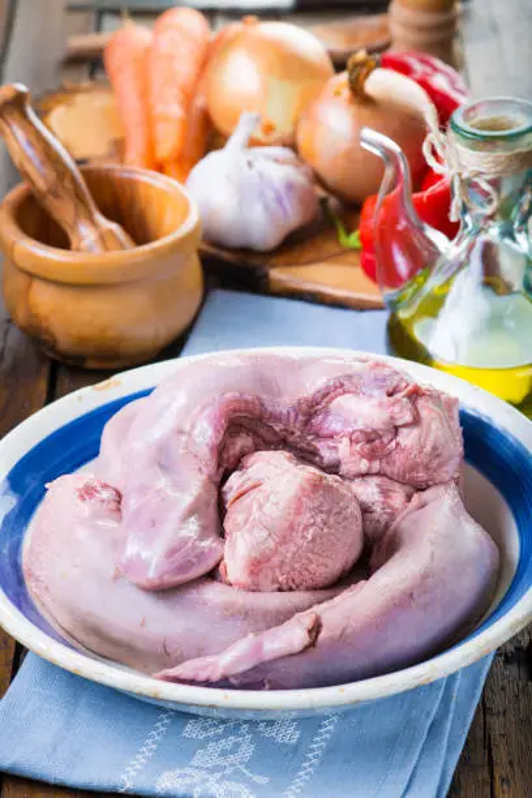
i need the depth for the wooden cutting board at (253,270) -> 105.2 cm
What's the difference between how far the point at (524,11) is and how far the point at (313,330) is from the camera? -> 41.8 cm
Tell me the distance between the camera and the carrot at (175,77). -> 117.0 cm
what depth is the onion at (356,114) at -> 107.0 cm
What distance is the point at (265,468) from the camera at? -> 76.4 cm
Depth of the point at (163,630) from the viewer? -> 74.3 cm
